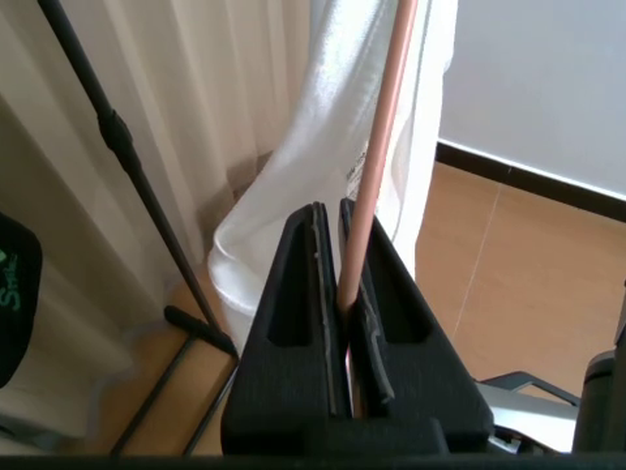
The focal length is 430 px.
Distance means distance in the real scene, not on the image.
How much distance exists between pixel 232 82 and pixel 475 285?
946 mm

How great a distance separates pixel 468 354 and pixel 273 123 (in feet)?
3.208

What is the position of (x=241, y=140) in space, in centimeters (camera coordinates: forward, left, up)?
(132.0, 22.5, 29.7)

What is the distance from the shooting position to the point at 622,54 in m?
1.105

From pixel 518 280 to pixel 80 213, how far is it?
4.096ft

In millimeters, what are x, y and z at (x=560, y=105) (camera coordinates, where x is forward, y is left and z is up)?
(1273, -730, 385)

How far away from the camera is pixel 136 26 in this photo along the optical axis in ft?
2.428

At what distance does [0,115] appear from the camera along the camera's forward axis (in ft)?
1.914

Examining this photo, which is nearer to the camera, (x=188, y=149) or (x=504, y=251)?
(x=188, y=149)

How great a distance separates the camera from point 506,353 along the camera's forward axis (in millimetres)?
1226

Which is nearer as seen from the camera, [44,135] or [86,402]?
[44,135]

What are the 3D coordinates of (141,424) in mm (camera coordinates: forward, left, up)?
(1101, 456, -503)

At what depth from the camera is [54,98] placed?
0.662 metres

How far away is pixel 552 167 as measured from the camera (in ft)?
4.729

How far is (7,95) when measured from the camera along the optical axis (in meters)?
0.579

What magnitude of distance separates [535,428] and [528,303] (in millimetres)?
521

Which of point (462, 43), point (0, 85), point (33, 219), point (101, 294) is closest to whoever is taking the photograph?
point (0, 85)

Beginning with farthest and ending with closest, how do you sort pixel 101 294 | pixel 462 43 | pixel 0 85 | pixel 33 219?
1. pixel 462 43
2. pixel 101 294
3. pixel 33 219
4. pixel 0 85

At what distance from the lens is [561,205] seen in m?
1.517

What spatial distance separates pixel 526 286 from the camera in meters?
1.347

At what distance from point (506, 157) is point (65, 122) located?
1.358m

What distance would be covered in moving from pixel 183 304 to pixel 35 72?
81.0cm

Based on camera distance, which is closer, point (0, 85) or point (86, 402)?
point (0, 85)
